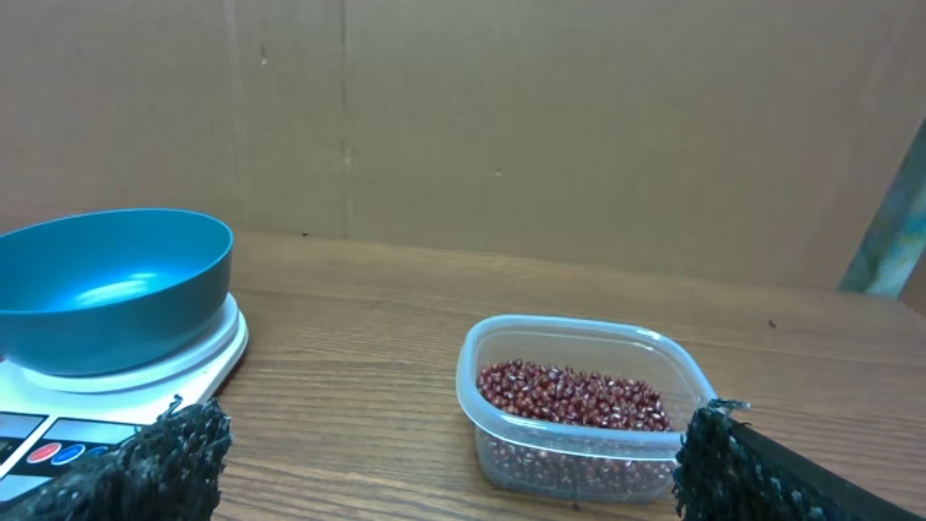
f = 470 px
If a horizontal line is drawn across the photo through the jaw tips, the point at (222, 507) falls below it.
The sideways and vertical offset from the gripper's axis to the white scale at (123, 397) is 22.7 cm left and 14.4 cm down.
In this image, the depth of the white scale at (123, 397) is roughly 31.3 cm.
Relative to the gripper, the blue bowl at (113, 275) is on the left.
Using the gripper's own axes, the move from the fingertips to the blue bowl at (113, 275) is 29.6 cm left, 10.7 cm down and 28.1 cm forward.
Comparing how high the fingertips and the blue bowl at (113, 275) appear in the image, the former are lower.
